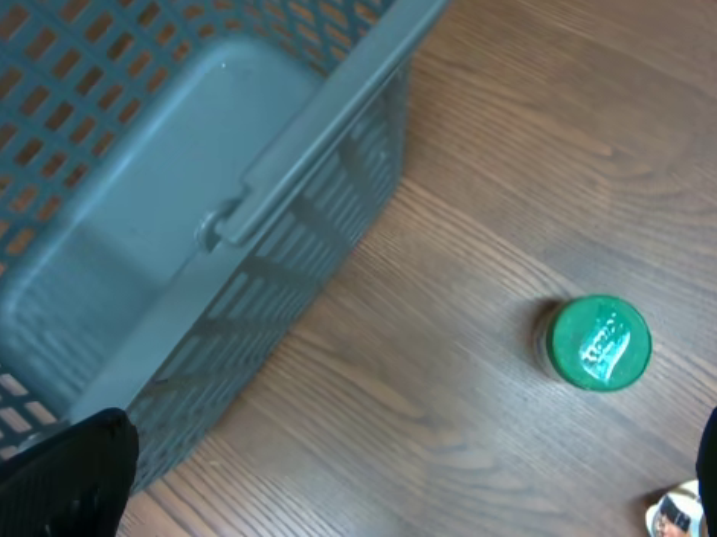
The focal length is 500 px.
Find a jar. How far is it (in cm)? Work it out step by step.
Position in the image: (600, 342)
Edge pixels: (543, 344), (652, 344)
Span in pixels = 652 - 543 = 109 px
Actual span ≈ 7.0 cm
Distance from the camera = focal length × actual span / span in pixels = 500 × 7.0 / 109 = 32.1 cm
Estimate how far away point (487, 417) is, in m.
0.412
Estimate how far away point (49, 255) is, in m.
0.427
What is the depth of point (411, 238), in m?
0.443
